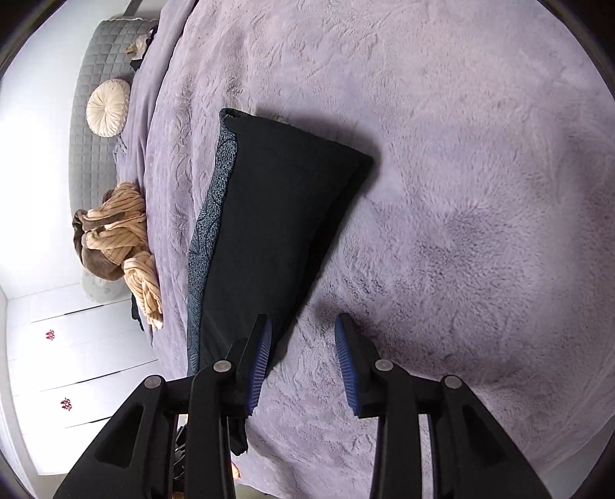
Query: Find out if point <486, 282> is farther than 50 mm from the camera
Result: yes
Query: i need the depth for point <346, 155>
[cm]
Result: 10.3 cm
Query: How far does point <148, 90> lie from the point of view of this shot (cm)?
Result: 39.9 cm
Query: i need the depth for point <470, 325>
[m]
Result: 0.084 m
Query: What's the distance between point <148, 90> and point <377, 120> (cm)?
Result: 66.2 cm
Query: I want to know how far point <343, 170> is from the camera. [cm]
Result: 10.7 cm
